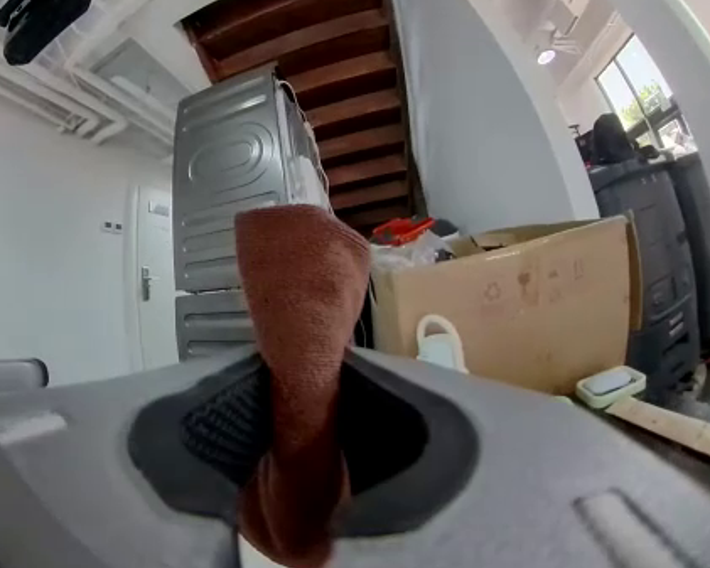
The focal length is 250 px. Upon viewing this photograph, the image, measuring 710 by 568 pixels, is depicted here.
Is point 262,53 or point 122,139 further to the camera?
point 122,139

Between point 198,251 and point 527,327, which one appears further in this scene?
point 198,251

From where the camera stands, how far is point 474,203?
1.313 m

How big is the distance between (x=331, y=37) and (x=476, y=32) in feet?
2.935

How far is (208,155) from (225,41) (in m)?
1.062

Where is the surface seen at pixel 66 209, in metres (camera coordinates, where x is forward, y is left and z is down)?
(1.120, 2.148, -0.419)

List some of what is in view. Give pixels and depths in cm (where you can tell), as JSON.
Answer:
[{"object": "cloth", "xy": [297, 354], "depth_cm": 8.7}, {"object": "small soap dish", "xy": [609, 388]}]

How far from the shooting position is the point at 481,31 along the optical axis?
24.36 inches

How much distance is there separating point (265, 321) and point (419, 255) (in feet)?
2.033

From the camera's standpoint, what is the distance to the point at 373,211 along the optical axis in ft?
7.903

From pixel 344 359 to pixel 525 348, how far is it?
490mm

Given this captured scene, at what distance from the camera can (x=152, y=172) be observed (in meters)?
1.958

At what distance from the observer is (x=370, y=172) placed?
6.469ft

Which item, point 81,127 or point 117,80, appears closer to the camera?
point 117,80

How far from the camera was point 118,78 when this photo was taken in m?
0.835

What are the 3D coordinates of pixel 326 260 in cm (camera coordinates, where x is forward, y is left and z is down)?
(9.7, 1.1, -0.9)

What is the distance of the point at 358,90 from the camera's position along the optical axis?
56.13 inches

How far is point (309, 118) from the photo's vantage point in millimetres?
1532
